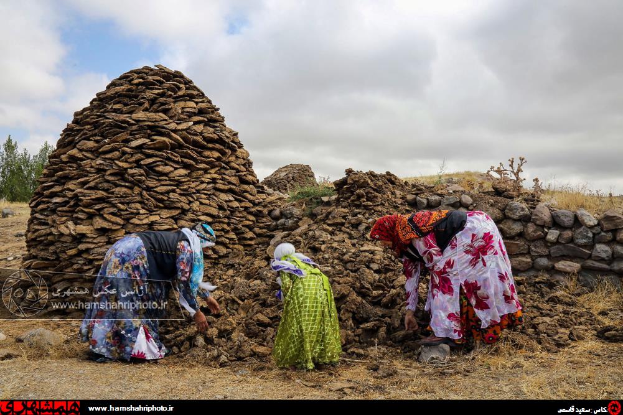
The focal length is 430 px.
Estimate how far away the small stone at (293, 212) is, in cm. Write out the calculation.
Edge pixels: (281, 212), (302, 212)
Real size ≈ 37.1 cm
Apparent size = 302 − 281 = 21 px
Depth = focal length × real size / apparent size = 430 × 37.1 / 21 = 759.7 cm
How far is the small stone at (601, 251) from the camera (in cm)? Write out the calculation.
Edge pixels: (591, 252), (612, 252)
Real size ≈ 27.5 cm
Apparent size = 612 − 591 = 21 px
Depth = focal length × real size / apparent size = 430 × 27.5 / 21 = 563.1 cm
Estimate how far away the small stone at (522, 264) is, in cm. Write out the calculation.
Edge pixels: (511, 263), (532, 263)
Real size ≈ 29.5 cm
Apparent size = 532 − 511 = 21 px
Depth = focal length × real size / apparent size = 430 × 29.5 / 21 = 604.0 cm
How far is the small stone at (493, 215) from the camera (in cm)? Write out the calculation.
Edge pixels: (485, 207), (500, 221)
Real size ≈ 29.0 cm
Apparent size = √((500 − 485)² + (221 − 207)²) = 21 px
Depth = focal length × real size / apparent size = 430 × 29.0 / 21 = 593.8 cm
